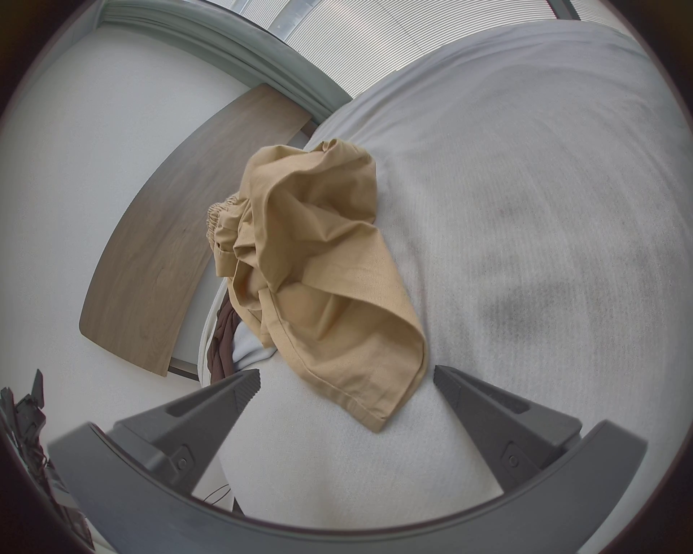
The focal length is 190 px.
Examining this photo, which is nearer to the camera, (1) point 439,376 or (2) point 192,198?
(1) point 439,376

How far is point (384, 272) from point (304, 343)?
0.261 ft

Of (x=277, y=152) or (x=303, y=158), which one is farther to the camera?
(x=277, y=152)

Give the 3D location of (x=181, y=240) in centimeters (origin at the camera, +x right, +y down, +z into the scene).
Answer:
(-59.5, -13.3, 53.5)

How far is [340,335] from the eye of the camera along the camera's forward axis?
0.125 m

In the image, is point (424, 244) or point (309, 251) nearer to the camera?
point (424, 244)

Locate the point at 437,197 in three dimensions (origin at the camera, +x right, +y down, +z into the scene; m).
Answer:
(0.071, -0.061, 0.130)

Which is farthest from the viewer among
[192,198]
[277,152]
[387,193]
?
[192,198]

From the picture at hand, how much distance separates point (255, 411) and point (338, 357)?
0.148 metres

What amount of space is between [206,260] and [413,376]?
756 millimetres

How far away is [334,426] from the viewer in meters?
0.102

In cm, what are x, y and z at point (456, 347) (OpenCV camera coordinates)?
(5.3, 3.4, 7.9)

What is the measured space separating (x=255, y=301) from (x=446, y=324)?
0.185 metres

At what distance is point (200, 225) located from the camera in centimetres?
58.2

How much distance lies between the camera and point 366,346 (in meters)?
0.106

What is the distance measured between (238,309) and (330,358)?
0.169m

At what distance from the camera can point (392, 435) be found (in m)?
0.077

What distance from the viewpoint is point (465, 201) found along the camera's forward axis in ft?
0.361

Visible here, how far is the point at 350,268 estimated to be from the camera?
5.12 inches

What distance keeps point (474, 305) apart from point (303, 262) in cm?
13.1

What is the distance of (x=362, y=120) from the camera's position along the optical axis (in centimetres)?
35.4

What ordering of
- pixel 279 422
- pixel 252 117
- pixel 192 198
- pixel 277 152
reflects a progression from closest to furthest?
pixel 279 422 → pixel 277 152 → pixel 192 198 → pixel 252 117

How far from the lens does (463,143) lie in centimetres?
12.8
